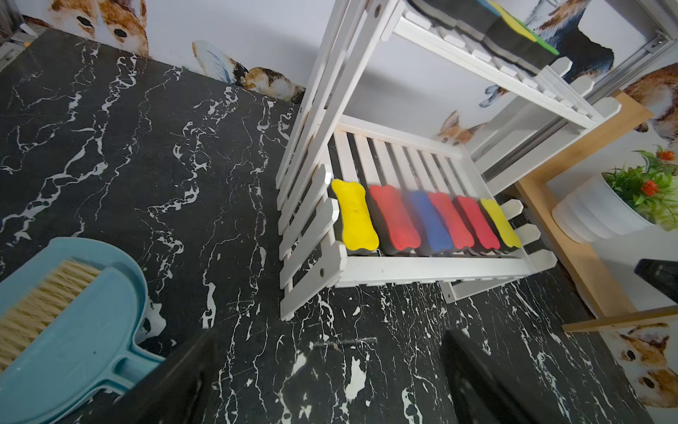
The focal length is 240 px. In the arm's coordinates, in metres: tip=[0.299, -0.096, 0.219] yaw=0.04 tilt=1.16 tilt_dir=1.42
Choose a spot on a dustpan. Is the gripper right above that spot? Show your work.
Dustpan: pixel (73, 329)
Going straight down, the gripper lands at: (250, 376)
Gap right in the picture ≈ -0.156 m
Gap up in the picture ≈ 0.027 m
Picture right, in the arm's axes = (cos(yaw), sin(yaw)) = (cos(0.04), sin(0.04)) = (0.999, 0.040)
Picture up, in the arm's axes = (-sin(yaw), cos(yaw)) = (-0.040, 0.999)
Move = gap right · picture right + gap up · picture up = -0.156 · (0.999, 0.040) + 0.027 · (-0.040, 0.999) = (-0.157, 0.021) m
Goal = tip + move = (0.299, -0.096) + (-0.157, 0.021) = (0.142, -0.075) m
Distance to move = √((-0.157)² + 0.021²) = 0.158 m
Lined up (within 0.02 m)? 0.158 ≥ 0.02, so no
